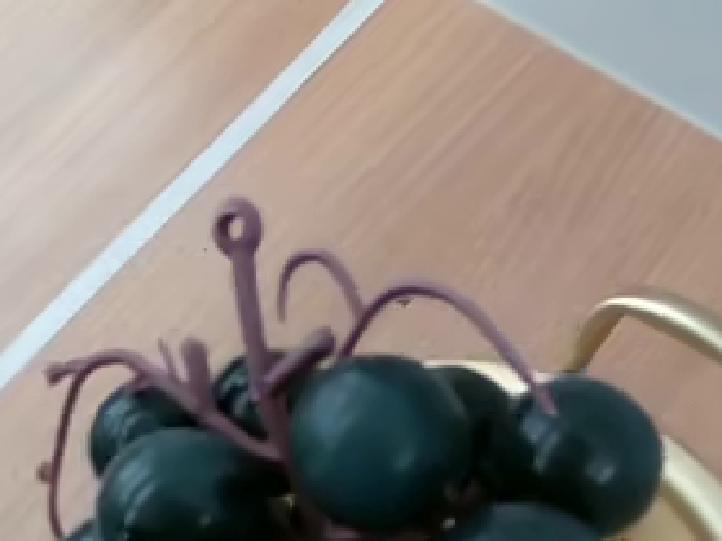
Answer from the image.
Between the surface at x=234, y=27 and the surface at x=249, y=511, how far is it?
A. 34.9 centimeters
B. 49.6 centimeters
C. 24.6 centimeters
A.

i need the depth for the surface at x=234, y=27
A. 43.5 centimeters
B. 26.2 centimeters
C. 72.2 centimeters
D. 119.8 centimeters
A.

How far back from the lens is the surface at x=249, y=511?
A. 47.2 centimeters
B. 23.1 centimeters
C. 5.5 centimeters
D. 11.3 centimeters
D.

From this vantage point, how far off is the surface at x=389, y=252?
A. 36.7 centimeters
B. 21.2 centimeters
A.

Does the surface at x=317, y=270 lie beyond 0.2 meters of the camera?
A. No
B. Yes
B.

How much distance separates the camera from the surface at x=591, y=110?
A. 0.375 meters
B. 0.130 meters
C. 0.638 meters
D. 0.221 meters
A.

